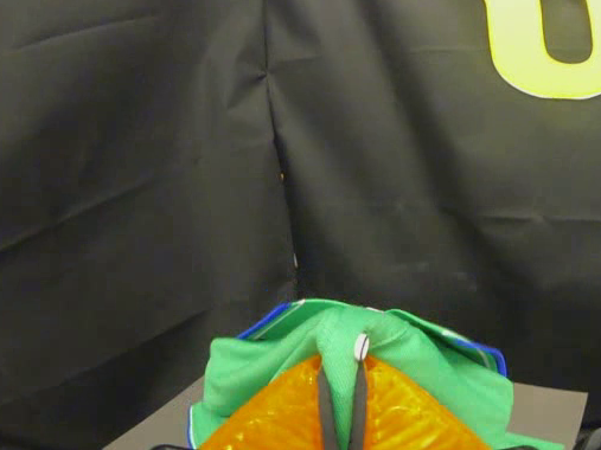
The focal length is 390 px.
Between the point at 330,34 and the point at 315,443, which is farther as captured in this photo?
the point at 330,34

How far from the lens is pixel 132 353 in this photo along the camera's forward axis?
2.497ft

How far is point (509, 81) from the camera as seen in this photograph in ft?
2.057

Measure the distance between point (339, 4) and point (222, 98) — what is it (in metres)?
0.349

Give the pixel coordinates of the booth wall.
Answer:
(58, 116)

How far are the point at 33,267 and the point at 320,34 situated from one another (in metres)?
0.797

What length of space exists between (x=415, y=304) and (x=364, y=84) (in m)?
0.623

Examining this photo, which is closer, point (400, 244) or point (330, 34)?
point (330, 34)

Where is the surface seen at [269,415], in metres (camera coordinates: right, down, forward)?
(-0.011, 0.064, 0.101)

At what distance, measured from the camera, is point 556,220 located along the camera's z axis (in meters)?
0.676

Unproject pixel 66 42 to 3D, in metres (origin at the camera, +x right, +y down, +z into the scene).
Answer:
(-0.444, -0.365, 0.538)

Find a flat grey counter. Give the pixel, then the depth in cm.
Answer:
[545,412], 26.6 cm

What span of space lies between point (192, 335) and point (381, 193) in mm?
574

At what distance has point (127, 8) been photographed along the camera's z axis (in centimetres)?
59.4

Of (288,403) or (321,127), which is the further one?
(321,127)

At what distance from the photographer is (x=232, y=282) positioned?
0.886 meters

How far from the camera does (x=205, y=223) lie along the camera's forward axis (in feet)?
2.696

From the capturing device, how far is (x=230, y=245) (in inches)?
34.07

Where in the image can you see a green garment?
(296, 353)

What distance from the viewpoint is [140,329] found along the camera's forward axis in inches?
30.19
